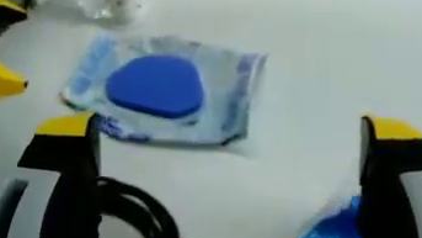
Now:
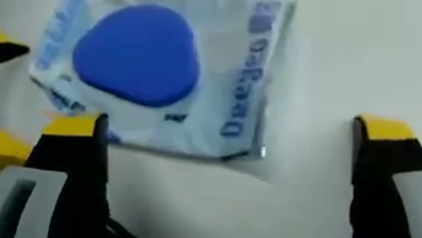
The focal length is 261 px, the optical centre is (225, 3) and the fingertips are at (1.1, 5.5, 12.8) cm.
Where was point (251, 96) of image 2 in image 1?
[239, 107]
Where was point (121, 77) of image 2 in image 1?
[146, 99]
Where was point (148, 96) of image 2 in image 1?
[167, 111]
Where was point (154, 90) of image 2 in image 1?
[172, 107]
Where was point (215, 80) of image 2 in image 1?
[216, 100]
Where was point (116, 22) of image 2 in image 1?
[140, 65]
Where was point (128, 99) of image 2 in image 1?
[152, 113]
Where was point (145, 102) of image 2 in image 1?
[166, 115]
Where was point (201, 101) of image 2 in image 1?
[206, 112]
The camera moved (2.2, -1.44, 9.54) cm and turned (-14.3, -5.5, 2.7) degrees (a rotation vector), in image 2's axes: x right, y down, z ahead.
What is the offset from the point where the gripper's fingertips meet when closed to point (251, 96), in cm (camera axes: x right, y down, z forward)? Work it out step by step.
Match in image 1: (239, 107)
Lens distortion: small
With the camera's turn undone = (239, 107) rotated by (14.3, 5.5, -2.7) degrees = (266, 36)
Shift in y = 36 - 96 = -60 px
Pixels from centre = 36 - 3 = 33 px
Depth = (focal length * move down - pixels from centre * move ahead) / shift = (261 * (-1.44) - 33 * 9.54) / (-60) = (-375.84 - 314.82) / (-60) = -690.66 / (-60) = 11.5 cm
Right of the camera ~ 1.2 cm
Down from the camera ~ 4.3 cm
From the fingertips = (right, down, depth) - fingertips = (1.2, 4.3, 11.5) - (1.1, 5.5, 12.8) = (0.1, -1.2, -1.3) cm
Between the fingers? maybe
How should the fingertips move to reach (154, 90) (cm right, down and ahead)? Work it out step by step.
Match in image 1: (172, 107)
Lens distortion: noticeable, but triangulation still works here
With the camera's turn undone = (172, 107) rotated by (14.3, 5.5, -2.7) degrees = (203, 38)
Shift in y = 38 - 90 = -52 px
Pixels from centre = 38 - 3 = 35 px
Depth = (focal length * move down - pixels from centre * move ahead) / shift = (261 * (-1.44) - 35 * 9.54) / (-52) = (-375.84 - 333.9) / (-52) = -709.74 / (-52) = 13.6 cm
Right of the camera ~ -4.0 cm
Down from the camera ~ 4.9 cm
From the fingertips = (right, down, depth) - fingertips = (-4.0, 4.9, 13.6) - (1.1, 5.5, 12.8) = (-5.1, -0.6, 0.8) cm
Between the fingers? no
